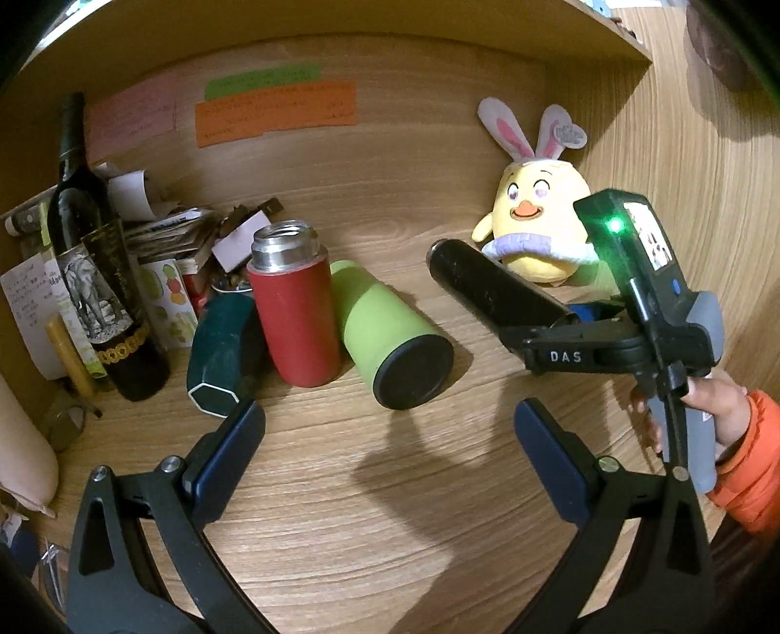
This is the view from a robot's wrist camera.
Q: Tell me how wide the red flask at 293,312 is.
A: 0.057 m
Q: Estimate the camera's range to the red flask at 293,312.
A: 0.202 m
